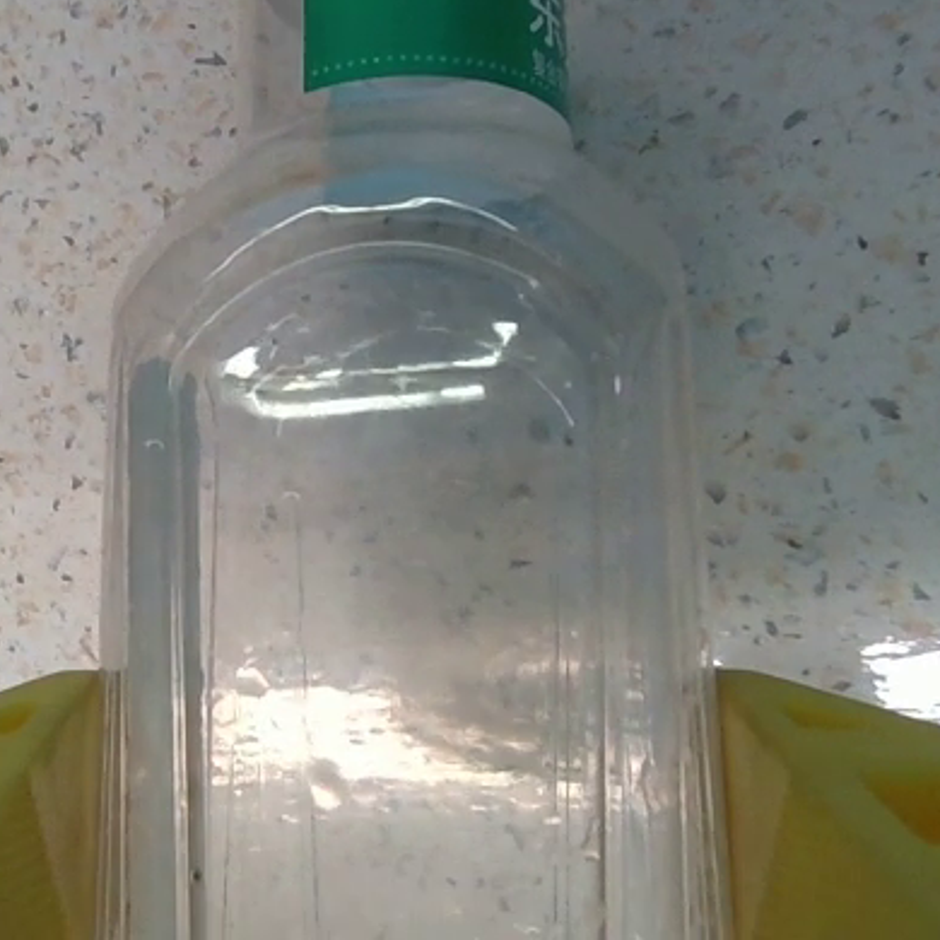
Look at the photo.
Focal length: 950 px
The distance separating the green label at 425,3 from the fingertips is 71 mm.
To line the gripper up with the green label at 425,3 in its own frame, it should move 2 mm to the right and 64 mm up.
